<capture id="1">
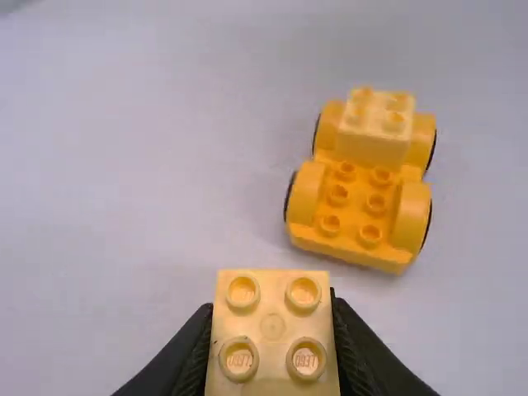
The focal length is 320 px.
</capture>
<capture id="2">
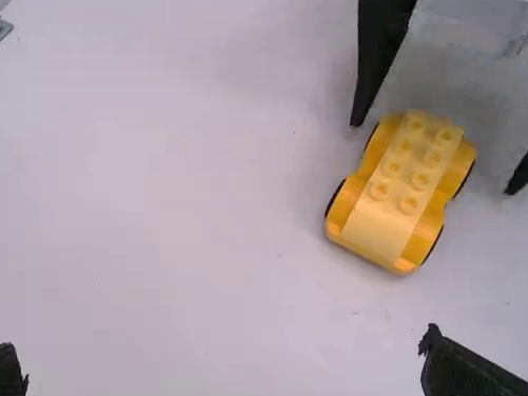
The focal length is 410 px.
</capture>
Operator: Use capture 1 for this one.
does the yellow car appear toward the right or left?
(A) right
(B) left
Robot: A
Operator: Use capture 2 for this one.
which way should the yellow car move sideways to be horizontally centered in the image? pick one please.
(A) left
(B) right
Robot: A
